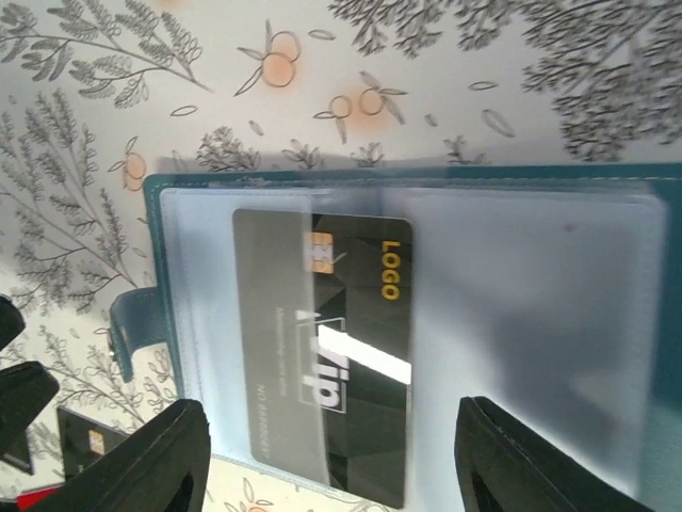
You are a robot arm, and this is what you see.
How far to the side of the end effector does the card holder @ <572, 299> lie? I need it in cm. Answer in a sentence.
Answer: To line the gripper up with the card holder @ <572, 299>, it needs to move 5.7 centimetres right.
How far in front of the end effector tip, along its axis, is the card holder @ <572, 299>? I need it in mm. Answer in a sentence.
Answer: The forward offset of the card holder @ <572, 299> from the gripper's fingertips along the gripper's axis is 25 millimetres.
